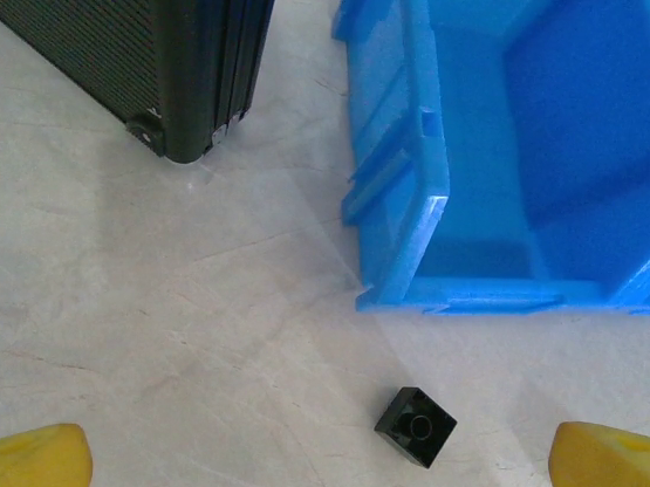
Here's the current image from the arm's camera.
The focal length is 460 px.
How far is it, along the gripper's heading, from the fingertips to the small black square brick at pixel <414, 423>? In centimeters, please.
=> 12.3cm.
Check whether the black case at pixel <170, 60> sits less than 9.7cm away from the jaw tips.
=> No.
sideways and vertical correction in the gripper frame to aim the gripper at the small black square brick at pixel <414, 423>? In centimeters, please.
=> Right 5.4cm / down 11.1cm.
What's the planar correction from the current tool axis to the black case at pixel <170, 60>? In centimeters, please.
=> Left 5.6cm / up 7.0cm.
